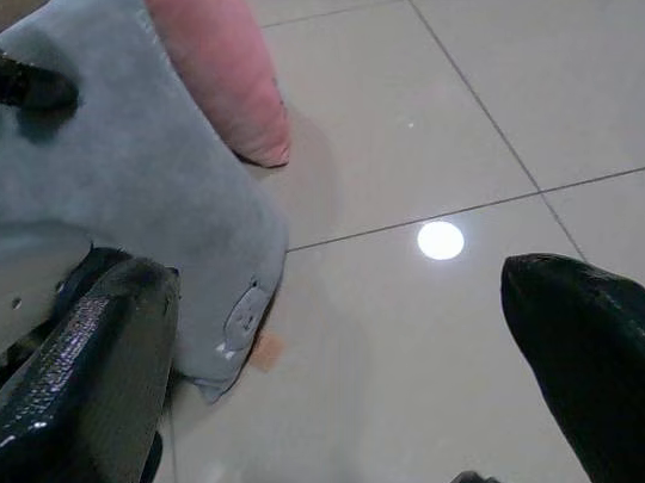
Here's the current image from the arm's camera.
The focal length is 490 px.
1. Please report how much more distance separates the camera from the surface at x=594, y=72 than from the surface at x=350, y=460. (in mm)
276 mm
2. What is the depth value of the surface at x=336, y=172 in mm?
719 mm
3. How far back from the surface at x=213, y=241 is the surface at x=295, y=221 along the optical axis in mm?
223 mm
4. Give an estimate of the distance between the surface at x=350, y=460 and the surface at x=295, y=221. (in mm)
316 mm
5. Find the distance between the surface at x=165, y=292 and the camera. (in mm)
92 mm
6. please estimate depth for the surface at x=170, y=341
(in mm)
99 mm
